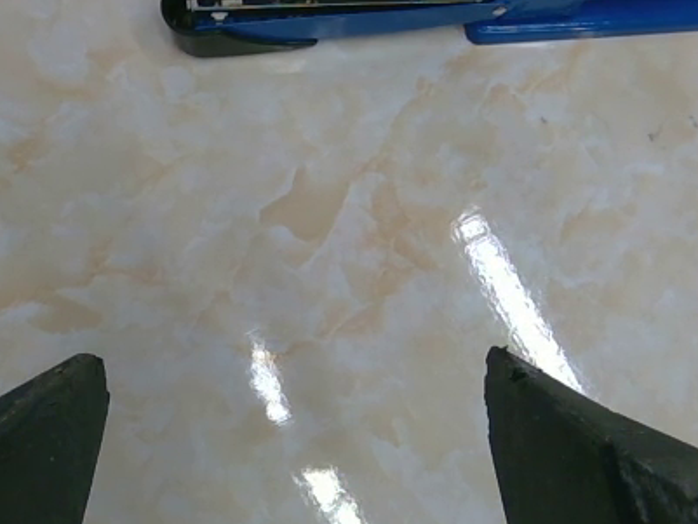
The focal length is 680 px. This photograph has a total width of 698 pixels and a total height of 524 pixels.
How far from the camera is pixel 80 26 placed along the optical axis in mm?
293

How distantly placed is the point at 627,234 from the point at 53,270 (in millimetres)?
258

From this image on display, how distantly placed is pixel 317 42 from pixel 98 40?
3.85 inches

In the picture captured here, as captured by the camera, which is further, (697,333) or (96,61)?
(697,333)

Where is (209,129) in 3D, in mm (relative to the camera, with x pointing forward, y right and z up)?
(297, -62, 58)

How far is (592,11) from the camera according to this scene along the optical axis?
33.1 cm

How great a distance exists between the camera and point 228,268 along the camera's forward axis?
11.41 inches

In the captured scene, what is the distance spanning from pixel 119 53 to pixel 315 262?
12.7 centimetres

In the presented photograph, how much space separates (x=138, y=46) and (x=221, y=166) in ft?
0.216

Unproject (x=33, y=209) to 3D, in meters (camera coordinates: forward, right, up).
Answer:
(0.278, -0.134, 0.022)

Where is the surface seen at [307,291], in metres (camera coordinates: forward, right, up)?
(0.295, -0.019, -0.013)

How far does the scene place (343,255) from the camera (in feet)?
0.985

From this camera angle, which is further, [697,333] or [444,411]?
[697,333]

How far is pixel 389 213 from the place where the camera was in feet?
1.007

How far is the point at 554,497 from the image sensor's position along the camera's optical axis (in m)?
0.109

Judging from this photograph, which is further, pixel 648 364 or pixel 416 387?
pixel 648 364

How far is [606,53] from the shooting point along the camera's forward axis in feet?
1.112

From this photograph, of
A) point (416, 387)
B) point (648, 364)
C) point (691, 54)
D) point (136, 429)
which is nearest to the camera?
point (136, 429)

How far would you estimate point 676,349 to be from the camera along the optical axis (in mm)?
323

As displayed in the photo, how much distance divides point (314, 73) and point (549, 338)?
0.522 feet

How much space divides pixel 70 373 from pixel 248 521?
0.175 metres

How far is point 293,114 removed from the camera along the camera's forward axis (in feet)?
1.002

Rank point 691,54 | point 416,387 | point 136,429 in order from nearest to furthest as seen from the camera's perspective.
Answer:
point 136,429
point 416,387
point 691,54
